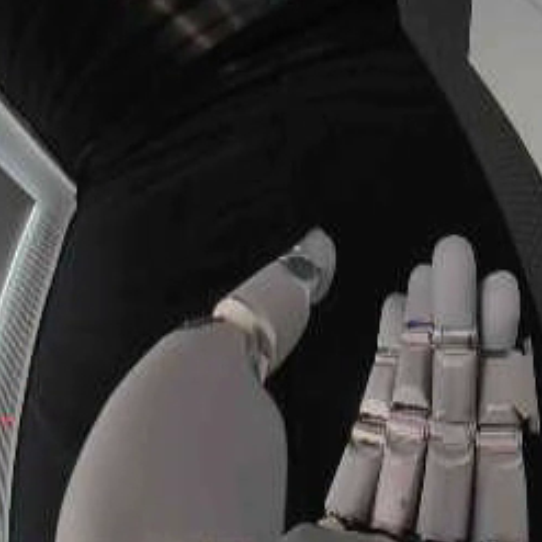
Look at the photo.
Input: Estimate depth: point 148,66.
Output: roughly 1.32 m
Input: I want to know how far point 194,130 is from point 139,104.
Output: roughly 0.39 m
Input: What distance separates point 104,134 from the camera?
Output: roughly 1.58 m
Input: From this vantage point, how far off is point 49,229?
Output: roughly 1.59 m
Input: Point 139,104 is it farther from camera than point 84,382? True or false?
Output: true
